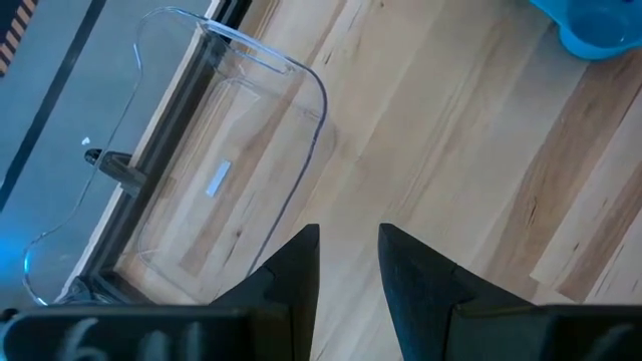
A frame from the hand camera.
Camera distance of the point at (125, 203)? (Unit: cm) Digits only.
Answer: 34.3
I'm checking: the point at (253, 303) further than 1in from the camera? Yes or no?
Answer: yes
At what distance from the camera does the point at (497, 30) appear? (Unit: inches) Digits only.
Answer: 11.6
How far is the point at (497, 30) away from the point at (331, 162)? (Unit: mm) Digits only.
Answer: 194
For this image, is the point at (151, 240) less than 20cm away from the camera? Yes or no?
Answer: no
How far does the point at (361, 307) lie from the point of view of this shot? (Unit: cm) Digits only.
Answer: 30.4
